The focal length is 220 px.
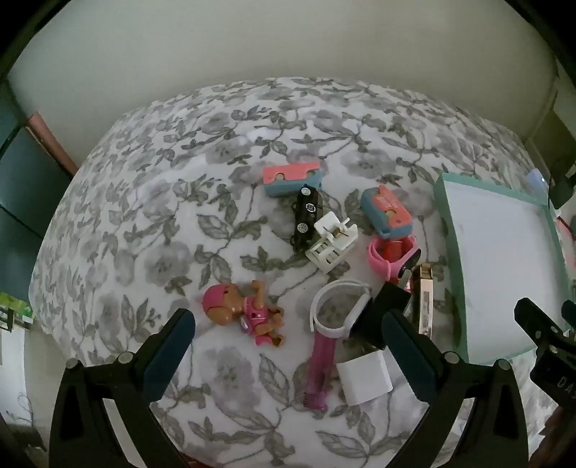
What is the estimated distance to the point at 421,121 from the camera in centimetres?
29.8

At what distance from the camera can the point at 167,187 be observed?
0.295 metres

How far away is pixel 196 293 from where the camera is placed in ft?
0.730

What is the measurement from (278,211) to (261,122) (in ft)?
0.625

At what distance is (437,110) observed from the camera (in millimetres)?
314

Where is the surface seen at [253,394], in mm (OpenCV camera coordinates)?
(-31, 138, 174)

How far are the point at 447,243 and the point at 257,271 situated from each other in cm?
21.6

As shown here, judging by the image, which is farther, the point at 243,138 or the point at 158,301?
the point at 243,138

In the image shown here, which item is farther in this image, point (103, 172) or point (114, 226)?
point (103, 172)

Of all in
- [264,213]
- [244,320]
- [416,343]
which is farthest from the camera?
[264,213]

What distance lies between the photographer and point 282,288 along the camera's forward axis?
8.46 inches

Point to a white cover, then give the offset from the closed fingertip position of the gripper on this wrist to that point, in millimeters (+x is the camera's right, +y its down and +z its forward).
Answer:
[151, 223], offset (-193, -70, 141)

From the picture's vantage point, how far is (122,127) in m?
0.452

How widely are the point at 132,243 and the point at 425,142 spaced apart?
18.45 inches

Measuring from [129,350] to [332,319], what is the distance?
245 mm

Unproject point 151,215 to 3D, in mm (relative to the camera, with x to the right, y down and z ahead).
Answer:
(-199, -47, 277)

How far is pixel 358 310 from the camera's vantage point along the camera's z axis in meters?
0.168

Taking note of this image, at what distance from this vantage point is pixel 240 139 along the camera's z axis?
0.308 metres
